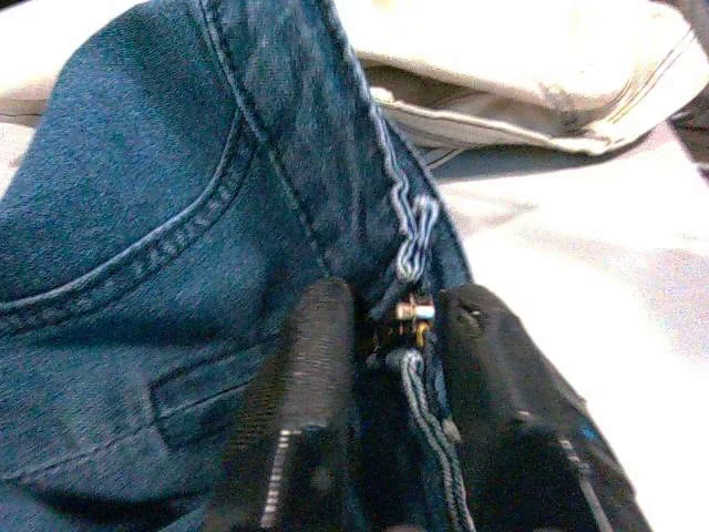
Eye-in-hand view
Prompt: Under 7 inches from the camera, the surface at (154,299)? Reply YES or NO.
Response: YES

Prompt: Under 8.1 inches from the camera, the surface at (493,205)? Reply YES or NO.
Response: NO

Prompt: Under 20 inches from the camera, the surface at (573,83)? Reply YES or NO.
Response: YES

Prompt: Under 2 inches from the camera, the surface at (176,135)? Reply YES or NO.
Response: NO

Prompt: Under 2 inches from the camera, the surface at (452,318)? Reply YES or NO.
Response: NO

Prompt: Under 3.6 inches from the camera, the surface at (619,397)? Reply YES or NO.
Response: NO

